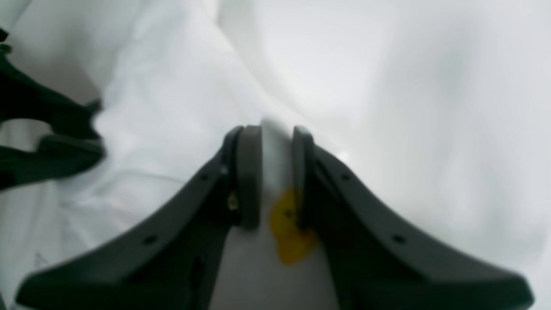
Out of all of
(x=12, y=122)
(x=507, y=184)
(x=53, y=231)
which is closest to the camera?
(x=507, y=184)

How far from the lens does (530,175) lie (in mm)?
102

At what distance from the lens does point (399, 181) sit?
119 millimetres

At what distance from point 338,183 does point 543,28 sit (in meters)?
0.14

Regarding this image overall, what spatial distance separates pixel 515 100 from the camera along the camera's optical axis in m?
0.11

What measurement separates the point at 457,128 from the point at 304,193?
0.287ft

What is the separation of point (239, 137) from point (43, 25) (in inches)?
16.14

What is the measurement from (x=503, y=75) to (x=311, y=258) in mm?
131

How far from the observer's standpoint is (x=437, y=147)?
11.8 cm

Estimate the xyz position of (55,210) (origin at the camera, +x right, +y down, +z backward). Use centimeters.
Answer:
(-19.4, 4.8, -20.5)

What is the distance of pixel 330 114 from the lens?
0.14m

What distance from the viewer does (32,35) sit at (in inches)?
12.55

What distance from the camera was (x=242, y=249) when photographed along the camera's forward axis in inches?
5.18

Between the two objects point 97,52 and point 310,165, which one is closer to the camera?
point 310,165

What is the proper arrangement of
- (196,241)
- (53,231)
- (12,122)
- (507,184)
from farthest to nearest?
(12,122), (53,231), (507,184), (196,241)

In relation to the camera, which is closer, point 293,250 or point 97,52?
point 293,250

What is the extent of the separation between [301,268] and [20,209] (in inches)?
11.06

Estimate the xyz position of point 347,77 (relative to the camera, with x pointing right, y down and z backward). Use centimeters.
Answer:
(4.3, -4.7, -14.4)

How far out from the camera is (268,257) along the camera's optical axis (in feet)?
0.42

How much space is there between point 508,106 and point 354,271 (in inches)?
4.46

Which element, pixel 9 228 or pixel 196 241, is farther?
pixel 9 228

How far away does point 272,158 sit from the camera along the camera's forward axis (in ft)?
0.43

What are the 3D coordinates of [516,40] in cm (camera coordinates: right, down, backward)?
(12.2, -5.8, -11.7)
